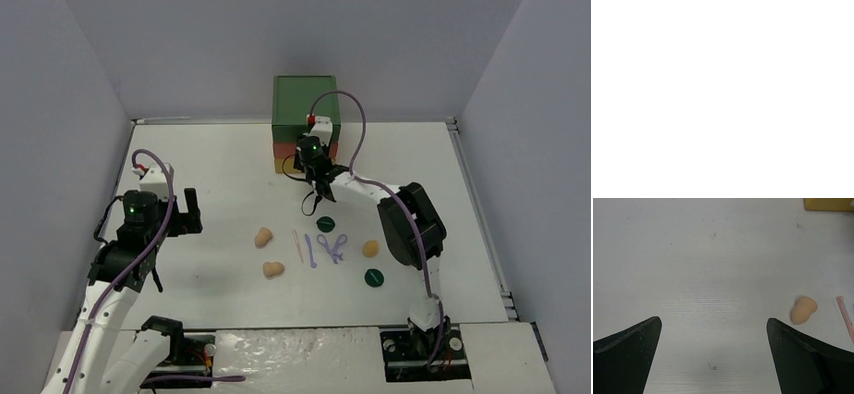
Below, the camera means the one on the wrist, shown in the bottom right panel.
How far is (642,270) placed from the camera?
0.365m

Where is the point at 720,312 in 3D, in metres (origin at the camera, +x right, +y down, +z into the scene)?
(-0.006, 0.034, 0.357)

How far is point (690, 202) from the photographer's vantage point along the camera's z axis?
40.3 cm

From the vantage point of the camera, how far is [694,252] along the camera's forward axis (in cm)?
38.0

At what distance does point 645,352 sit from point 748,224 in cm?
36.0

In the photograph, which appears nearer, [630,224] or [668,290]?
[668,290]

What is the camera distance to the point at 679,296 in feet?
1.178

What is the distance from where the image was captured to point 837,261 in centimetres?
39.5

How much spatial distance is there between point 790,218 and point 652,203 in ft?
1.019

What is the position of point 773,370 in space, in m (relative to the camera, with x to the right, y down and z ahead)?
(0.096, 0.143, 0.341)

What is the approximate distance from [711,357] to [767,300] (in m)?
0.158

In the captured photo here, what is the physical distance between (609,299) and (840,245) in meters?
0.503

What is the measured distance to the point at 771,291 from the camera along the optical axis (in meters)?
0.373

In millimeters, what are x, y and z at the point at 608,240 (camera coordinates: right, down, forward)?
(-241, -116, 374)

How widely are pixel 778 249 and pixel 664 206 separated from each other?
267 millimetres

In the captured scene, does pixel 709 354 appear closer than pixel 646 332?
No

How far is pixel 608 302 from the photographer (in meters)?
0.348

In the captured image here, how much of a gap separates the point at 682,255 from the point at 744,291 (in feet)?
0.486

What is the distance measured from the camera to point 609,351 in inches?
3.14

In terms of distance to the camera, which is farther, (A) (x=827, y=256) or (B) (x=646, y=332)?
(A) (x=827, y=256)

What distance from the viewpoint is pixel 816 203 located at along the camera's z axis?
1.282 ft

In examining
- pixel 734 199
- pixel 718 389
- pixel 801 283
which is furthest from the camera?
pixel 734 199

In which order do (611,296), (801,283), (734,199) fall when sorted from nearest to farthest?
(611,296)
(801,283)
(734,199)
